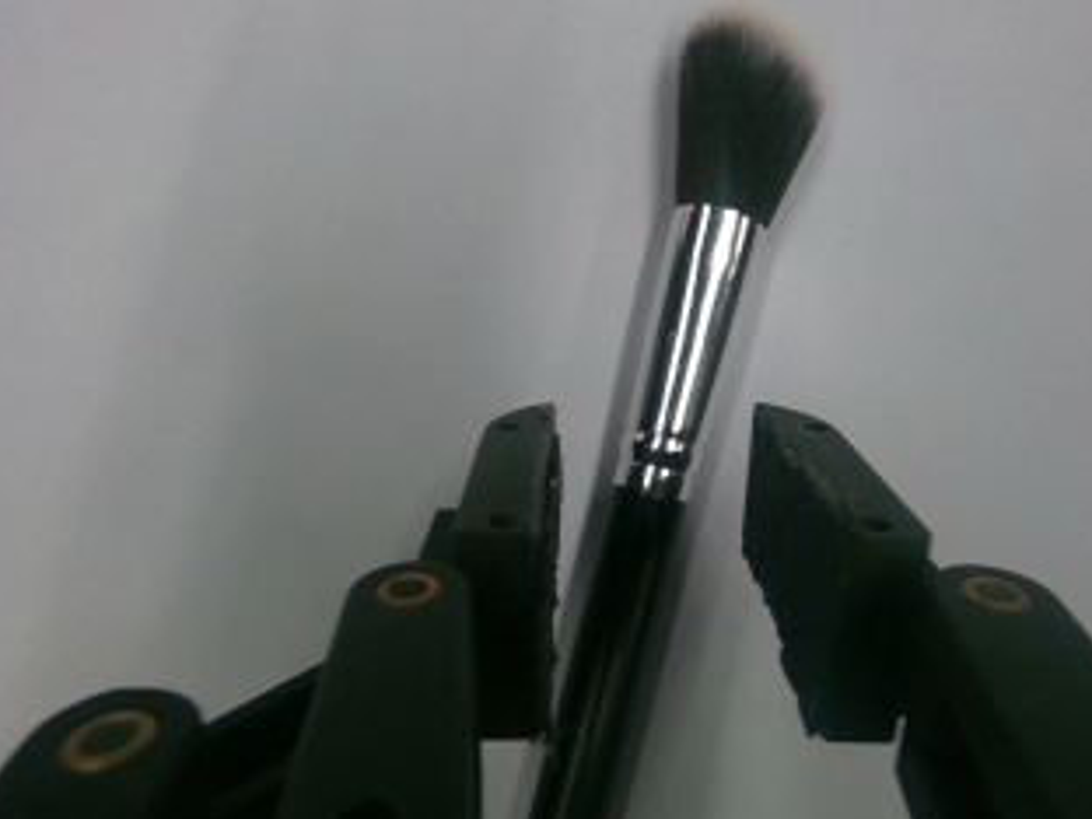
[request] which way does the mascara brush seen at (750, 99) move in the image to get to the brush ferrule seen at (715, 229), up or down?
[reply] down
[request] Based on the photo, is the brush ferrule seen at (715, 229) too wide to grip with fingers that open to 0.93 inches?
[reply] nope
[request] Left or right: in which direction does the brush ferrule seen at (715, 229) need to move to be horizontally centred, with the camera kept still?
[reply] left
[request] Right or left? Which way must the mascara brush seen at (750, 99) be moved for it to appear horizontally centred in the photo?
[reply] left
